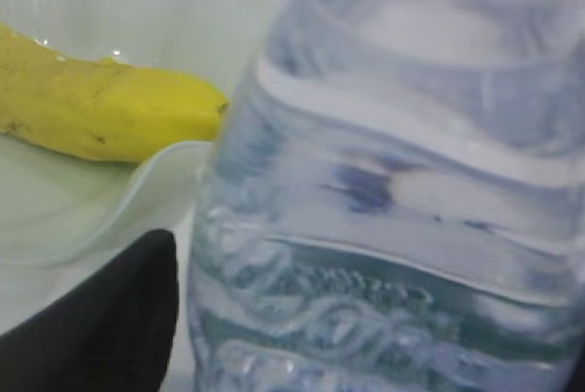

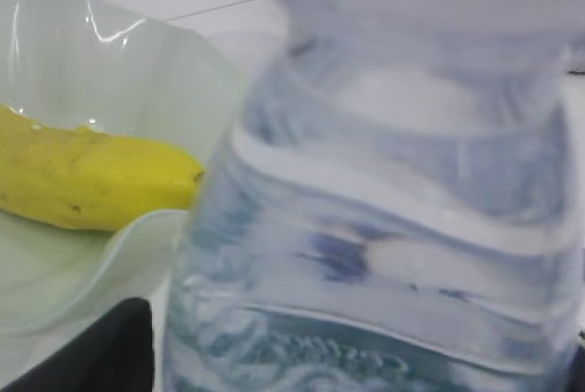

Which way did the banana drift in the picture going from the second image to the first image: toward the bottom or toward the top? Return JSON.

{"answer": "toward the top"}

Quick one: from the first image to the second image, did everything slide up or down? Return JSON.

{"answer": "down"}

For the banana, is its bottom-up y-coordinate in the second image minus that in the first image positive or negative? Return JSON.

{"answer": "negative"}

